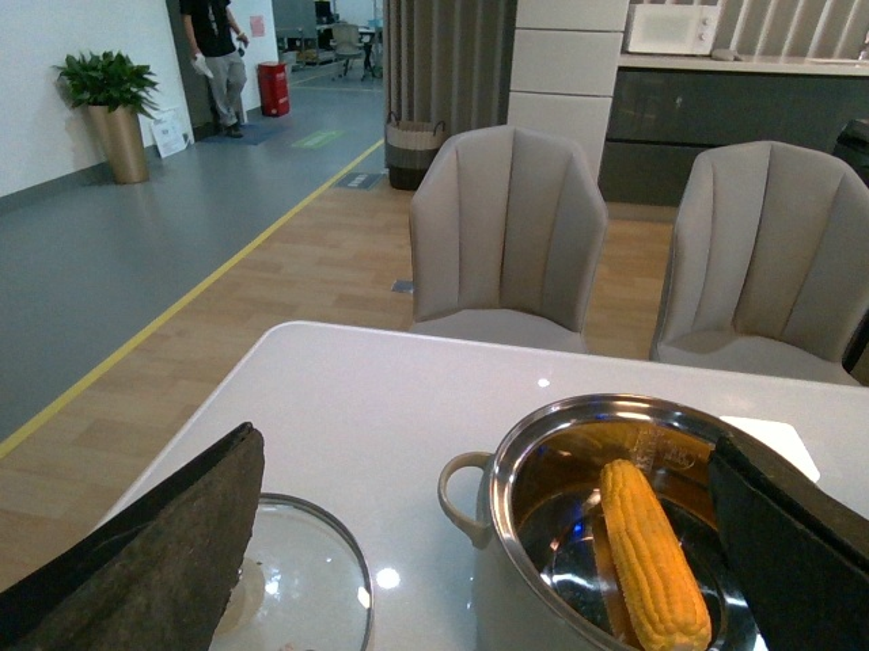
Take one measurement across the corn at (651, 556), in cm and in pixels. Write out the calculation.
Actual size ≈ 4.9 cm
Edge pixels: (615, 569), (681, 547)
Apparent size = √((681 - 615)² + (569 - 547)²) = 70 px
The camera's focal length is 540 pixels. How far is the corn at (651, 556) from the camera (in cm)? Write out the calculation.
Distance = focal length · actual size / apparent size = 540 · 4.9 / 70 = 37.8 cm
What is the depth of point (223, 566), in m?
0.085
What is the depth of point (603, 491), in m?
0.449
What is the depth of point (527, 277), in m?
1.450
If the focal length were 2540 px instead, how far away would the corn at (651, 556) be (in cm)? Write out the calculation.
Distance = focal length · actual size / apparent size = 2540 · 4.9 / 70 = 177.8 cm
